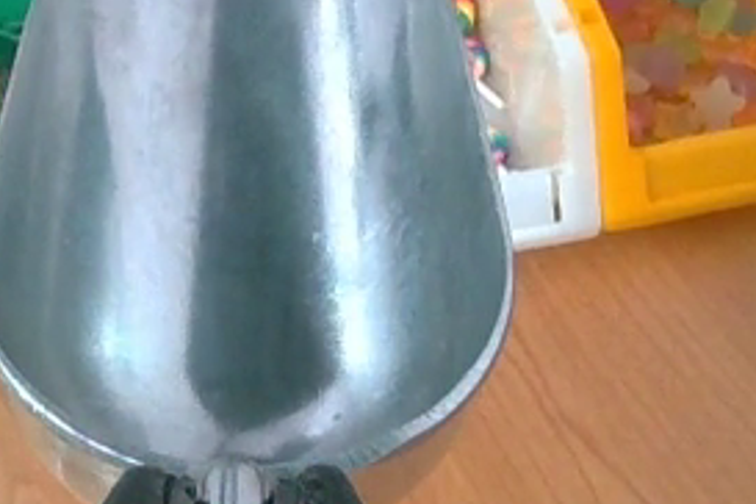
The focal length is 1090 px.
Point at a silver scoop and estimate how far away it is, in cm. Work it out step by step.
Location: (245, 258)
Edge pixels: (14, 397), (509, 302)
Apparent size = sqrt((509 - 14)^2 + (397 - 302)^2) = 504 px
True size: about 5.2 cm
Depth = focal length * true size / apparent size = 1090 * 5.2 / 504 = 11.2 cm
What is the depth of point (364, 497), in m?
0.11
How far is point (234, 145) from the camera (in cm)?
13.1
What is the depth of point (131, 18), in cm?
14.0
